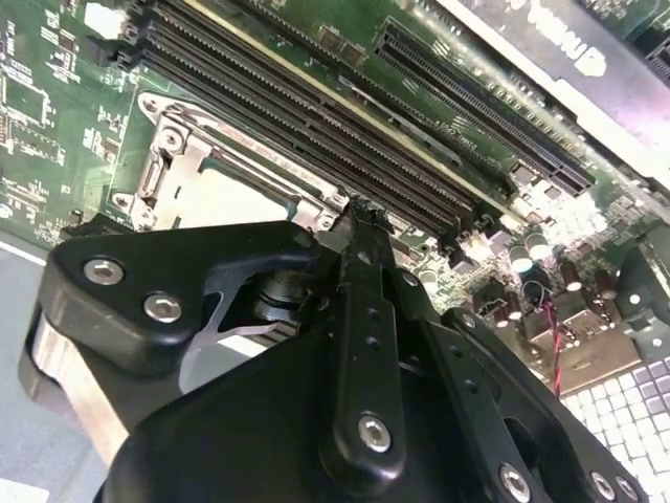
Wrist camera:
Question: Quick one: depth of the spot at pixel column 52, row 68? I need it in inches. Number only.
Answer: 5.9

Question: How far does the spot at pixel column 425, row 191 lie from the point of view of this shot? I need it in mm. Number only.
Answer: 161

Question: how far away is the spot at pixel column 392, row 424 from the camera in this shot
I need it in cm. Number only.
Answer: 6.5

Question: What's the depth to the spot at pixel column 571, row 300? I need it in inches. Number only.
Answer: 7.3

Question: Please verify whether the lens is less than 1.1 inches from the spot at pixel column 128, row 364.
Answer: No.

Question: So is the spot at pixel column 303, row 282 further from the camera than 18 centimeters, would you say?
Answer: No.

